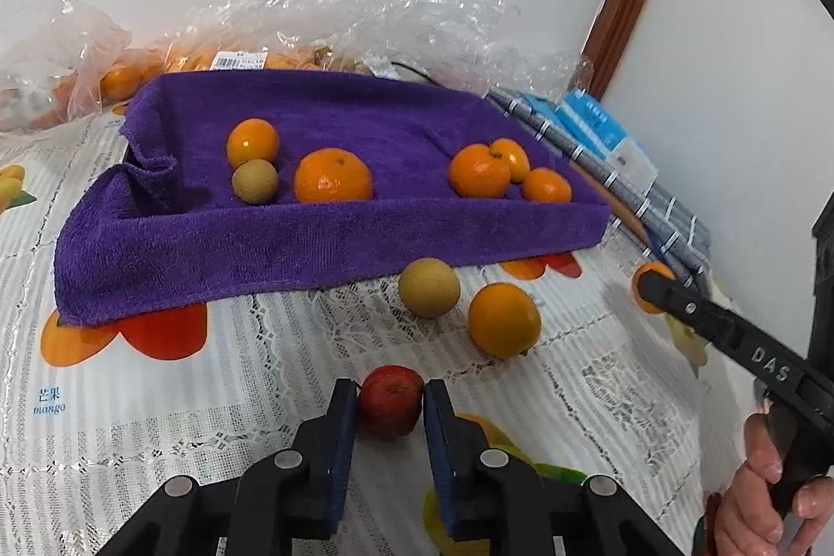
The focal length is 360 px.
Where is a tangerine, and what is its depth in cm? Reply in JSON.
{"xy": [504, 323], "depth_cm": 14.5}
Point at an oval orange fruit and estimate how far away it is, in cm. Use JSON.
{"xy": [543, 185], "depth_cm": 24.4}
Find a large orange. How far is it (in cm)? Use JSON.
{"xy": [330, 174], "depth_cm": 16.6}
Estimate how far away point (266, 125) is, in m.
0.186
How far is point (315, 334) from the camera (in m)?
0.146
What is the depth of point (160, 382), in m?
0.110
